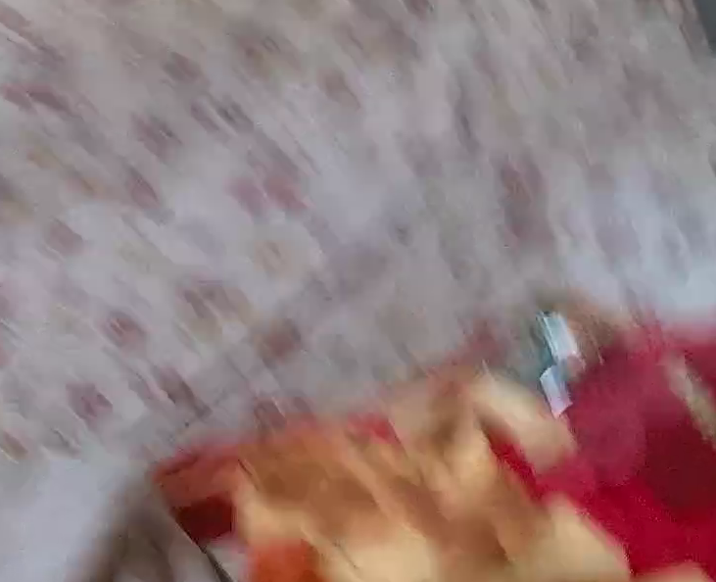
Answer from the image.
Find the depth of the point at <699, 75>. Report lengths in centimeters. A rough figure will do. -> 56 centimeters
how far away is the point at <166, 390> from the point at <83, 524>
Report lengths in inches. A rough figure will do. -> 8 inches
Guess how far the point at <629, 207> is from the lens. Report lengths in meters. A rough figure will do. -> 0.42 meters
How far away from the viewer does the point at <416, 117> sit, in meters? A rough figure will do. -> 0.48 meters
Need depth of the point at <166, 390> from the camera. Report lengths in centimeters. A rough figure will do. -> 41 centimeters
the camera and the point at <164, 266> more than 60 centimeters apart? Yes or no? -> no
